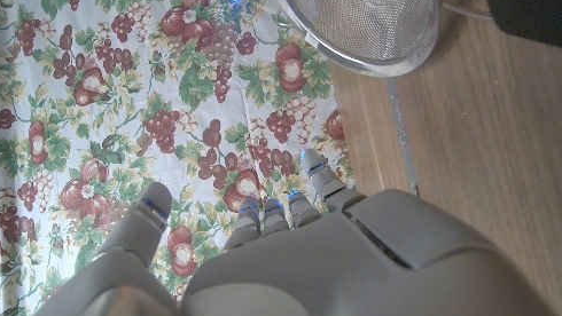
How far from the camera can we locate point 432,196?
0.235 m

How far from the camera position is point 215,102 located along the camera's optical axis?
0.543 metres

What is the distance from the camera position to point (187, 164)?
532 millimetres

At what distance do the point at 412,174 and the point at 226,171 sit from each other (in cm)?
35.9

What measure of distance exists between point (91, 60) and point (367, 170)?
0.633 metres

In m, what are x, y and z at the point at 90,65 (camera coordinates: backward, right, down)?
(-0.566, -0.439, -0.194)

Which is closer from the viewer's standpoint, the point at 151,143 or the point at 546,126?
the point at 546,126

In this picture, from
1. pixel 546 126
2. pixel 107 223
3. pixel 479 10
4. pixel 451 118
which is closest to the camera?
pixel 546 126

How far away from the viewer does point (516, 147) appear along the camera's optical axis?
5.60 inches

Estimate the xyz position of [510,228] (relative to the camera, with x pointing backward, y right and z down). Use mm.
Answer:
(-156, 131, 38)

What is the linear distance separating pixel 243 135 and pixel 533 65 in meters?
0.452

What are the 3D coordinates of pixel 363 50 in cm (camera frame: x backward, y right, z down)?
(-22.1, 6.7, -8.1)

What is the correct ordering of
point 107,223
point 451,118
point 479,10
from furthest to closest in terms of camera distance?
point 107,223
point 451,118
point 479,10

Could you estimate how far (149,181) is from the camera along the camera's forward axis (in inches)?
20.86

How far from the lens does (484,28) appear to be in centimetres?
14.8

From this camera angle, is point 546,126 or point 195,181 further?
point 195,181

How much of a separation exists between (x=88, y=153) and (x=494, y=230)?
2.223ft

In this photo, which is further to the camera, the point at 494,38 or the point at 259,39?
the point at 259,39

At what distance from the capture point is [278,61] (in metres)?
0.547

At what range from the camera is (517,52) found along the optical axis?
0.132 metres

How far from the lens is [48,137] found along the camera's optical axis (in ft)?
1.817

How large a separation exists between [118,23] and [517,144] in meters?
0.710

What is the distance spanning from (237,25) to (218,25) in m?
0.043
